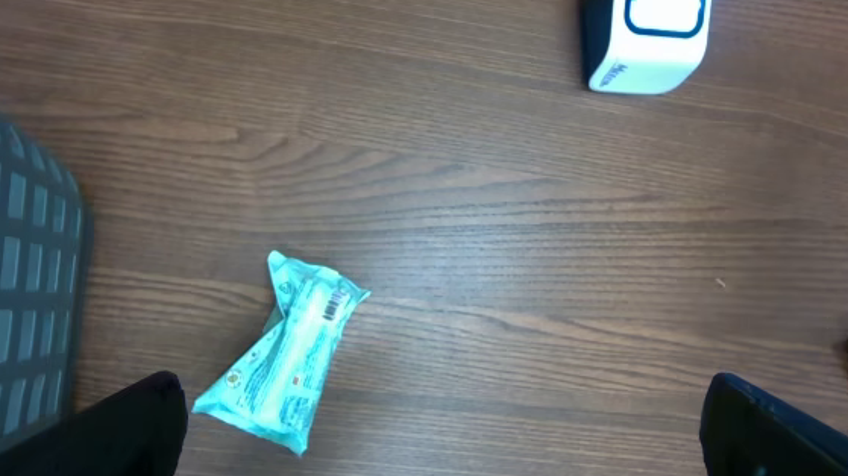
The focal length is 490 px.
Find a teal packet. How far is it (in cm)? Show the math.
Pixel: (263, 397)
Edges: (248, 431), (316, 265)
Size in pixels = sqrt((316 - 248)^2 + (431 - 265)^2) = 179 px
True size: about 12.2 cm
Depth = focal length * true size / size in pixels = 490 * 12.2 / 179 = 33.4 cm
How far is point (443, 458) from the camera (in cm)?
38.0
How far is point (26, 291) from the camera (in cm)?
26.8
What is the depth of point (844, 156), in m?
0.497
